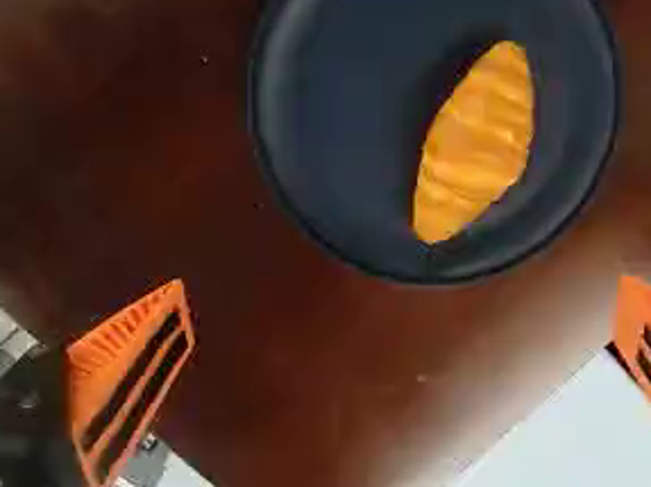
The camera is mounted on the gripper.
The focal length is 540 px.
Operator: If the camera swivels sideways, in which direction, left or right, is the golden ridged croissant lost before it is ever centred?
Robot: left
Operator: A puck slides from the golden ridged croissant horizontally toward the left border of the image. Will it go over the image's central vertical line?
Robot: yes
